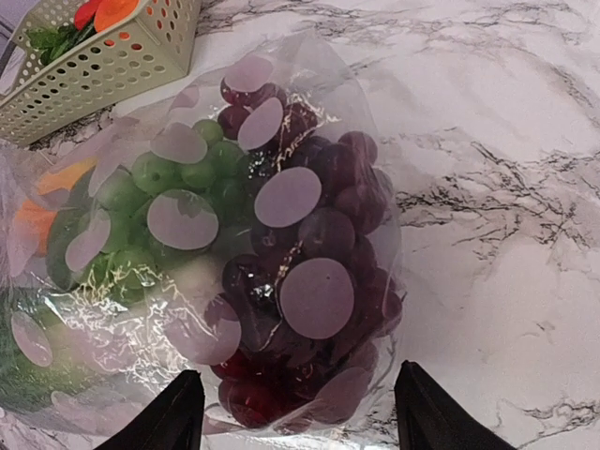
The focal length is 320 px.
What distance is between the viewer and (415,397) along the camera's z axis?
0.077 metres

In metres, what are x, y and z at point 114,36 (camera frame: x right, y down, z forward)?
(-0.125, -0.131, 0.177)

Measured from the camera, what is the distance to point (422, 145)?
17.9cm

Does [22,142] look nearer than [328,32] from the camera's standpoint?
No

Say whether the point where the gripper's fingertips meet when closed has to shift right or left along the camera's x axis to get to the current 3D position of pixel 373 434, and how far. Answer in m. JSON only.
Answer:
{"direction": "right", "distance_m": 0.042}

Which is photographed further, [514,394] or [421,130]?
[421,130]

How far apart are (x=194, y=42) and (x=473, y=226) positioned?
0.270m

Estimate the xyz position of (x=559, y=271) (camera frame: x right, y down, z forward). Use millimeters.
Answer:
(153, 28, 140)

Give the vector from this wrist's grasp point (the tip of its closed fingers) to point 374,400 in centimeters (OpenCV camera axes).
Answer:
(4.2, 4.6, 6.0)

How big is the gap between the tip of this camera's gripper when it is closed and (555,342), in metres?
0.152

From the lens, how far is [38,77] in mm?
194

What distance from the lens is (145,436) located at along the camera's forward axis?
56 millimetres

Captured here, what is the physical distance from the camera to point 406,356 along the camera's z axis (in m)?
0.155

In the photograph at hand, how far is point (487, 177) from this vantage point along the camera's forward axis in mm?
164

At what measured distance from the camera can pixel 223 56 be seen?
23.9cm

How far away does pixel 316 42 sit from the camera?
0.705 feet

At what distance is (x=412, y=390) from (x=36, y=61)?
1.748ft

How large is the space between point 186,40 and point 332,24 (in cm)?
12.4

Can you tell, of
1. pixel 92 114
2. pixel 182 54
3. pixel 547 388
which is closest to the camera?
pixel 547 388

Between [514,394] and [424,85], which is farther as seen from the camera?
[424,85]

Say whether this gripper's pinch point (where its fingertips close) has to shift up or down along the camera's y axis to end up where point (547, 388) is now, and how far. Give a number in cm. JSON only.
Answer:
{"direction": "down", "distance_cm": 4.3}

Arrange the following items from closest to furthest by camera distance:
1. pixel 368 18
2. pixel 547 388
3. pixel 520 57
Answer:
pixel 547 388, pixel 520 57, pixel 368 18

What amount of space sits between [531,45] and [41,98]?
420 millimetres

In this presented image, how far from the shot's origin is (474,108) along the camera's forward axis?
17.5 cm

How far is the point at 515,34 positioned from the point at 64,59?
349mm

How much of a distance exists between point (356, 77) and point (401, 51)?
41mm

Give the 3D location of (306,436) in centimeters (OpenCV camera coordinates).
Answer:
(0.7, 12.2, 15.7)
